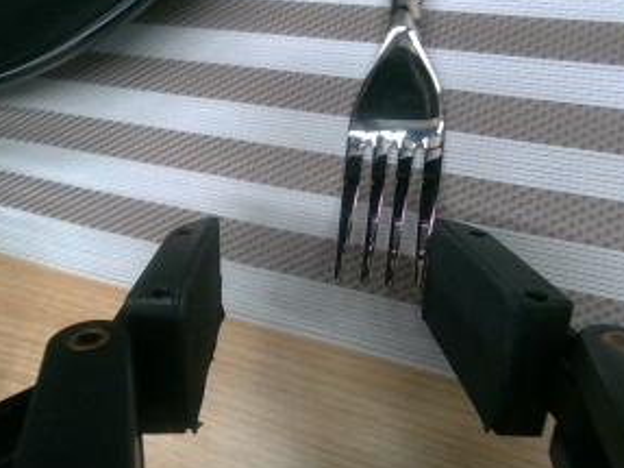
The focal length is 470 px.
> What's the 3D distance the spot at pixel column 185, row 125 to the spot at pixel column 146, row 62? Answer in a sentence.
It's about 1.1 in.
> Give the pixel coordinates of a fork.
column 394, row 94
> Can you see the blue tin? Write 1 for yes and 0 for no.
0
